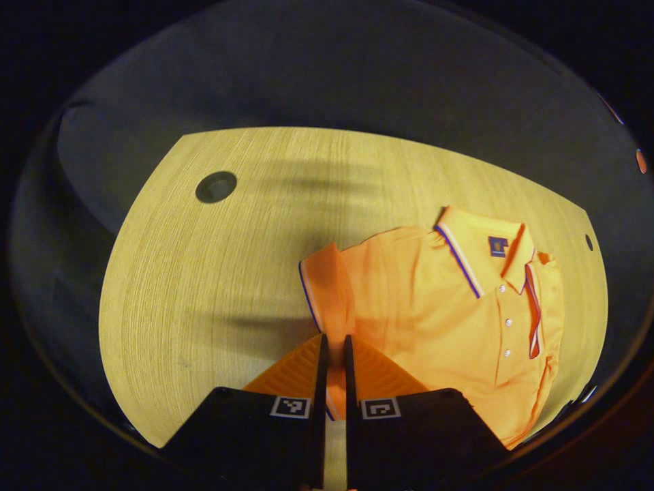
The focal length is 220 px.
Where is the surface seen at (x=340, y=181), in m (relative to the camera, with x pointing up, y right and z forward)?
(0.092, 0.016, 0.263)

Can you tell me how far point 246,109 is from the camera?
27.1 centimetres

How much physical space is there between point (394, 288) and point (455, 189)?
0.656 feet

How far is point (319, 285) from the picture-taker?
17.2cm

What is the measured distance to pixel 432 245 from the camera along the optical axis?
0.730 feet

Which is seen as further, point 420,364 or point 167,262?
point 167,262

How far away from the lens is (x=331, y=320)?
0.515 ft

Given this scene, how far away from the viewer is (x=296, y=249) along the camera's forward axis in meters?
0.217

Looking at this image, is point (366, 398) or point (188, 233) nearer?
point (366, 398)

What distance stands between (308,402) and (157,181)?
38.6 centimetres

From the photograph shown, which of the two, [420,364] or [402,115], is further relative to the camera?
[402,115]

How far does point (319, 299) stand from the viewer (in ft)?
0.544

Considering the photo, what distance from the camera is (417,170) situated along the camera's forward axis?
283 millimetres

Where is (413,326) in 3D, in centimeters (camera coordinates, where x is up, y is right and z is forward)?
(-8.8, 8.2, 18.2)

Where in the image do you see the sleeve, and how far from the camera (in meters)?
(323, 287), 0.170 meters

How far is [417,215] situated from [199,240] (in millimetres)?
257

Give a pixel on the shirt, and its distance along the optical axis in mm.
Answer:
(445, 307), 190 mm

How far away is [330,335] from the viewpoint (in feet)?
0.495

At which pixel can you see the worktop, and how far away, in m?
(207,273), 0.200 m
